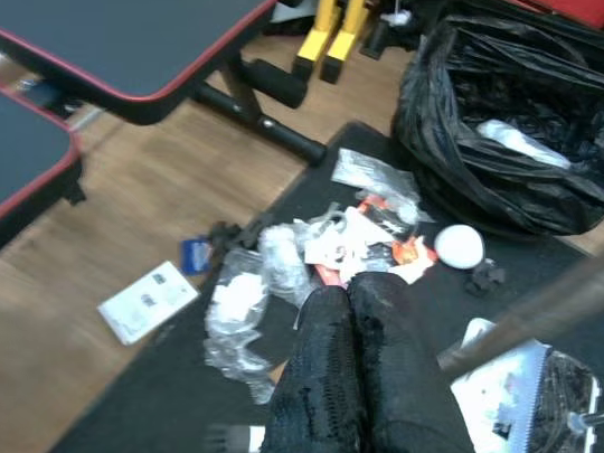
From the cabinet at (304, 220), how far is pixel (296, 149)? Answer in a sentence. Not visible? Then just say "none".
none
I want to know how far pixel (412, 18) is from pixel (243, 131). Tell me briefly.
About 64.4 cm, straight-line.
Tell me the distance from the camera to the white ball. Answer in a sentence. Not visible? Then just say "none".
The camera is 92.2 cm from the white ball.
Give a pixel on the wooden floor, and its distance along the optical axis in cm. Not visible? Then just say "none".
(107, 213), 91.7 cm
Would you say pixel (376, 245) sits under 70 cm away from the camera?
no
